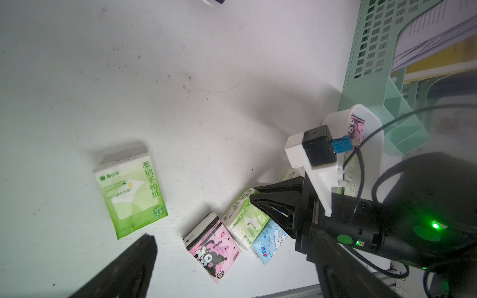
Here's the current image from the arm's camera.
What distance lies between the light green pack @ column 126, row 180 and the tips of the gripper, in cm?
The separation between the fingertips and the light green pack @ column 126, row 180 measures 14.2 cm.
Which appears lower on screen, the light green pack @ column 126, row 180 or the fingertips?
The fingertips are lower in the photo.
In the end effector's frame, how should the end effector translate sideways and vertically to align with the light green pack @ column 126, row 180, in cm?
The sideways and vertical offset from the gripper's axis to the light green pack @ column 126, row 180 is 11.5 cm to the left and 2.1 cm down.
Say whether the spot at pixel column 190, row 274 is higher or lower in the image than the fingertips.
The spot at pixel column 190, row 274 is lower in the image.
